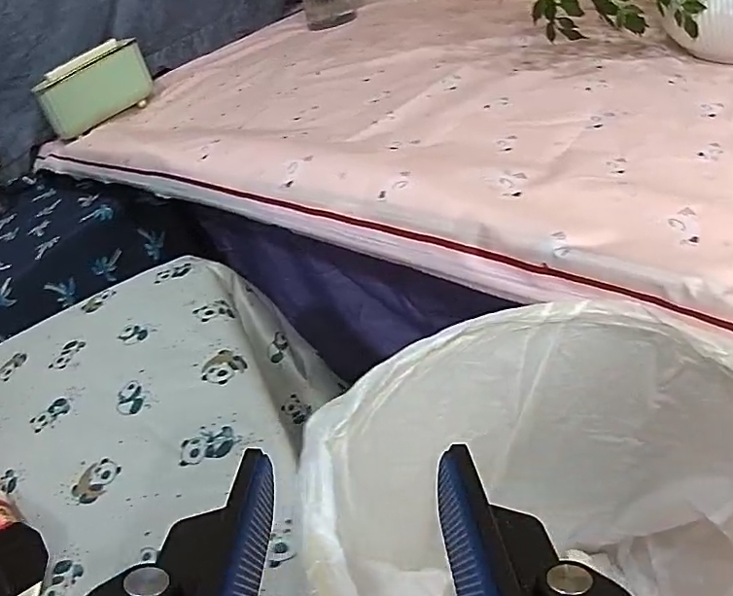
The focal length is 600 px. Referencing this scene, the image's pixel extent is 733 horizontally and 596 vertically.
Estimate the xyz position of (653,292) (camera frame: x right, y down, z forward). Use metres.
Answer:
(0.158, -0.004, 0.305)

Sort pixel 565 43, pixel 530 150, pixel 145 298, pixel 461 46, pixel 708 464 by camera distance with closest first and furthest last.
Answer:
1. pixel 708 464
2. pixel 530 150
3. pixel 145 298
4. pixel 565 43
5. pixel 461 46

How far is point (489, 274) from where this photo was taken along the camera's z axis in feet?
1.245

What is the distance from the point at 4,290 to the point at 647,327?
0.754m

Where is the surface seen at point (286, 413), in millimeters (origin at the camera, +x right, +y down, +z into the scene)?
(-52, 75, 386)

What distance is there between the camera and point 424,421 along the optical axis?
1.133ft

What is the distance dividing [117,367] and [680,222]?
407 mm

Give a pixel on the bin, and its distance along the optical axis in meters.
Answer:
[585, 503], 0.410 meters

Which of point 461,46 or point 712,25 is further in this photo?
point 461,46

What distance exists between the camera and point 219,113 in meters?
0.787

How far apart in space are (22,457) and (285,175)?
0.314 metres

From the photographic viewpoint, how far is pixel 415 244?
415 mm

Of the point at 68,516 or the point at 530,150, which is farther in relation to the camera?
the point at 530,150

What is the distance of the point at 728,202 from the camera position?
34.4 cm

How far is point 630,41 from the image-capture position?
2.074 feet

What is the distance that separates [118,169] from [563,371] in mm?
627

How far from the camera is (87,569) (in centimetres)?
28.4

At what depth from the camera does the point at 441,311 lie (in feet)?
2.283
